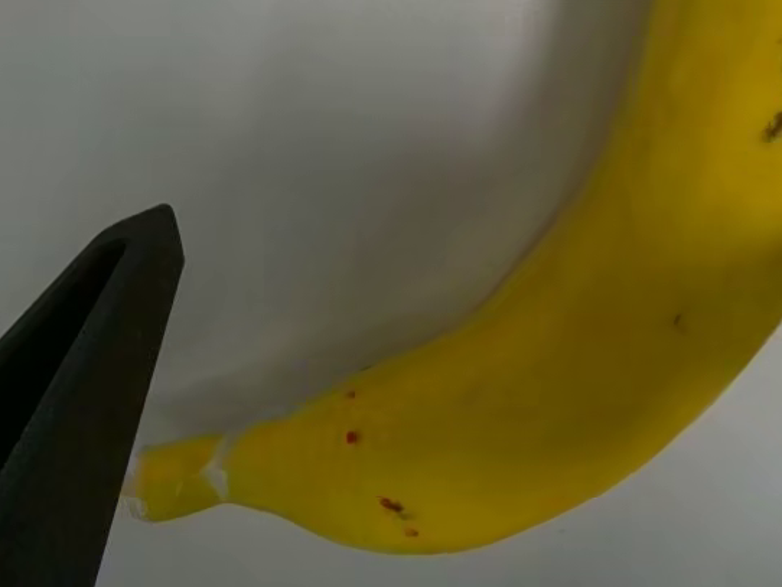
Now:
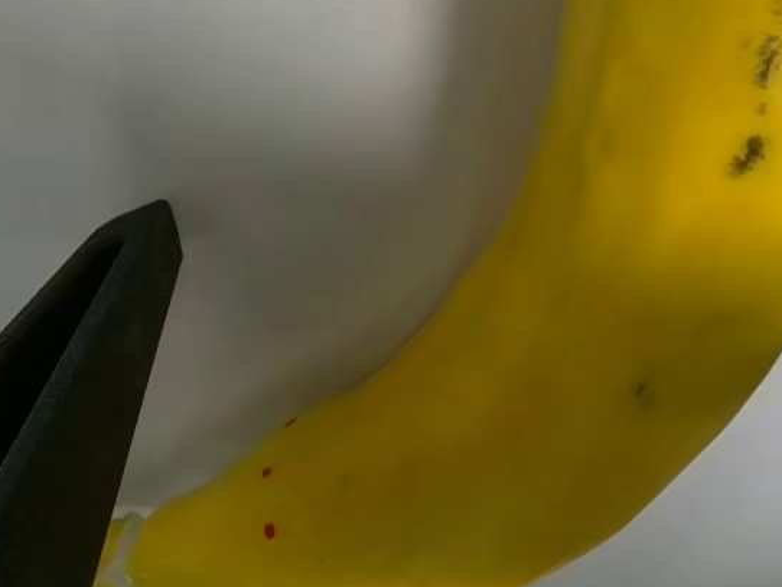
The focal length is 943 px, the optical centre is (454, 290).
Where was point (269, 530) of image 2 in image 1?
[351, 436]
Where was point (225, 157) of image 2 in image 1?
[354, 139]
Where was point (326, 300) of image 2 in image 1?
[416, 271]
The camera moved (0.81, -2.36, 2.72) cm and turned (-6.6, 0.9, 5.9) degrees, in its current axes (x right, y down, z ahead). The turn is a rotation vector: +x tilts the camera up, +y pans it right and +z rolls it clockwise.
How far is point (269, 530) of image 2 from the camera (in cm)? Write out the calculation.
Match in image 1: (351, 436)
Lens distortion: small
With the camera's turn undone = (351, 436) rotated by (6.6, -0.9, -5.9) degrees = (347, 337)
Parallax in y = 337 - 530 = -193 px
Pixels from centre = 337 - 290 = 47 px
Depth = (focal length × move down - pixels from centre × move ahead) / parallax = (943 × (-2.36) - 47 × 2.72) / (-193) = (-2225.48 - 127.84) / (-193) = -2353.32 / (-193) = 12.2 cm
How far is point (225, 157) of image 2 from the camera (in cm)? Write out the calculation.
Match in image 1: (354, 139)
Lens distortion: small
With the camera's turn undone = (354, 139) rotated by (6.6, -0.9, -5.9) degrees = (315, 37)
Parallax in y = 37 - 157 = -120 px
Pixels from centre = 37 - 290 = -253 px
Depth = (focal length × move down - pixels from centre × move ahead) / parallax = (943 × (-2.36) - (-253) × 2.72) / (-120) = (-2225.48 - (-688.16)) / (-120) = -1537.32 / (-120) = 12.8 cm
